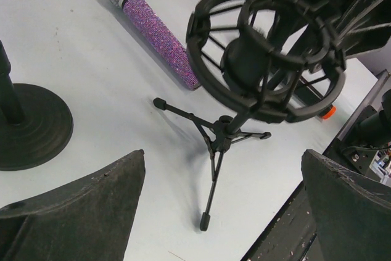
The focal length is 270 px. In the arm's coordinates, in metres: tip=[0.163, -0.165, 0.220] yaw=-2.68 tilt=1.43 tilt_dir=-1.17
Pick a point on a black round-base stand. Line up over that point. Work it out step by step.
Black round-base stand: pixel (14, 124)
Spot straight below the gripper: (154, 223)
Gap right in the picture ≈ -0.172 m
Gap up in the picture ≈ 0.091 m
Picture right, in the arm's axes = (cos(yaw), sin(yaw)) = (cos(-2.68), sin(-2.68)) = (-0.895, -0.445)
Picture up, in the arm's axes = (-sin(yaw), cos(yaw)) = (0.445, -0.895)
Move = gap right · picture right + gap up · picture up = -0.172 · (-0.895, -0.445) + 0.091 · (0.445, -0.895) = (0.194, -0.005) m
Goal = tip + move = (0.163, -0.165) + (0.194, -0.005) = (0.357, -0.170) m
Length of the move = √(0.194² + (-0.005)²) = 0.194 m
Lined up to begin with (within 0.02 m)? 0.194 ≥ 0.02, so no
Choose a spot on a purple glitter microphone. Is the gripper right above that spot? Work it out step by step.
Purple glitter microphone: pixel (154, 32)
Spot straight below the gripper: (154, 223)
Gap right in the picture ≈ -0.044 m
Gap up in the picture ≈ 0.284 m
Picture right, in the arm's axes = (cos(yaw), sin(yaw)) = (cos(-2.68), sin(-2.68)) = (-0.895, -0.445)
Picture up, in the arm's axes = (-sin(yaw), cos(yaw)) = (0.445, -0.895)
Move = gap right · picture right + gap up · picture up = -0.044 · (-0.895, -0.445) + 0.284 · (0.445, -0.895) = (0.166, -0.235) m
Goal = tip + move = (0.163, -0.165) + (0.166, -0.235) = (0.329, -0.400) m
Length of the move = √(0.166² + (-0.235)²) = 0.288 m
Lined up (within 0.02 m)? 0.288 ≥ 0.02, so no
